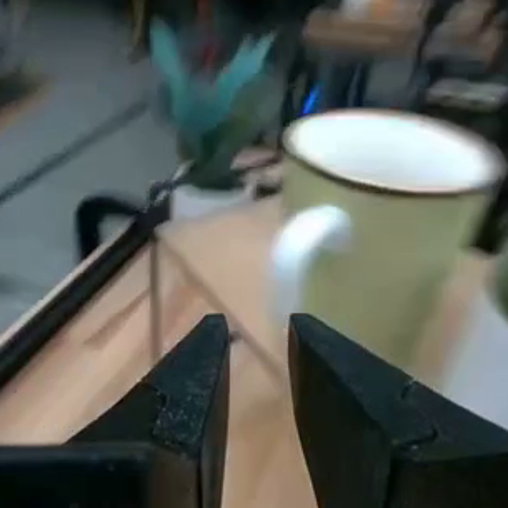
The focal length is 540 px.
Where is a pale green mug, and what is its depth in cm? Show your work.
Location: (360, 154)
Edges: (284, 191), (457, 257)
Span in pixels = √((457 - 284)² + (257 - 191)²) = 185 px
Physical span ≈ 8.0 cm
Distance = focal length × physical span / span in pixels = 540 × 8.0 / 185 = 23.4 cm
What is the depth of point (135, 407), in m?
0.067
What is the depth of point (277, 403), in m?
0.459
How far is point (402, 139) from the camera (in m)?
0.248
